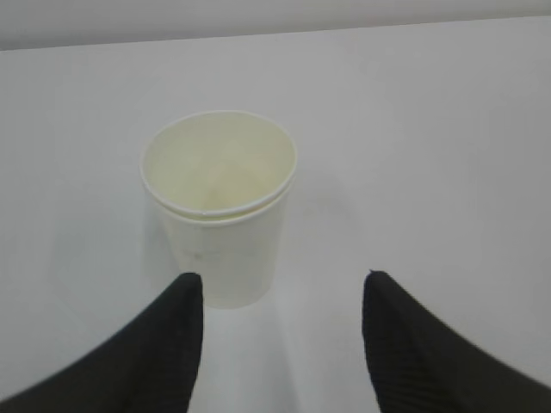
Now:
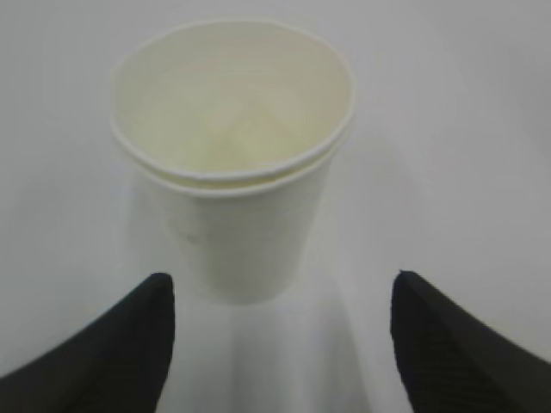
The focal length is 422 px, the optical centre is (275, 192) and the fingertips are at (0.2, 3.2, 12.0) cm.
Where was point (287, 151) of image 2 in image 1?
[255, 192]
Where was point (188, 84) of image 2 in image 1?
[189, 151]
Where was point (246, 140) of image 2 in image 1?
[227, 187]
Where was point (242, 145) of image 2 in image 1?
[224, 191]
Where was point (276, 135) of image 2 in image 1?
[247, 182]
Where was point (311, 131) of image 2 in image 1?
[269, 178]
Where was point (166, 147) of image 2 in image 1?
[175, 194]
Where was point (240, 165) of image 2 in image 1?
[224, 204]
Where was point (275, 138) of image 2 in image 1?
[246, 184]
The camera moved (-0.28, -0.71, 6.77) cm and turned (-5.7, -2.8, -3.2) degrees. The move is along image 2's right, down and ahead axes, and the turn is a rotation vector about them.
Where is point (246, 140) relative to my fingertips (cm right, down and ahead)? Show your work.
Match in image 1: (227, 187)
Lens distortion: small
Without the rotation = (227, 187) rotated by (5.7, 2.8, 3.2) degrees = (249, 143)
Shift in x = 249 − 246 = 3 px, too small to triangulate
Depth ≈ 17.2 cm
Right of the camera = (x − centre x) × depth ÷ focal length = (246 − 275) × 17.2 ÷ 422 = -1.2 cm
Down from the camera = (y − centre y) × depth ÷ focal length = (140 − 192) × 17.2 ÷ 422 = -2.1 cm
Offset = (right, down, depth) − fingertips = (-1.2, -2.1, 17.2) − (0.2, 3.2, 12.0) = (-1.4, -5.3, 5.2) cm
Between the fingers? no
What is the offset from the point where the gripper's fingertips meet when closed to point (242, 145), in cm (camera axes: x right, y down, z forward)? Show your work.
Match in image 1: (224, 191)
Lens distortion: small
Without the rotation = (224, 191) rotated by (5.7, 2.8, 3.2) degrees = (246, 147)
Shift in x = 246 − 242 = 4 px, too small to triangulate
Depth ≈ 17.3 cm
Right of the camera = (x − centre x) × depth ÷ focal length = (242 − 275) × 17.3 ÷ 422 = -1.4 cm
Down from the camera = (y − centre y) × depth ÷ focal length = (145 − 192) × 17.3 ÷ 422 = -1.9 cm
Offset = (right, down, depth) − fingertips = (-1.4, -1.9, 17.3) − (0.2, 3.2, 12.0) = (-1.6, -5.1, 5.3) cm
Between the fingers? no
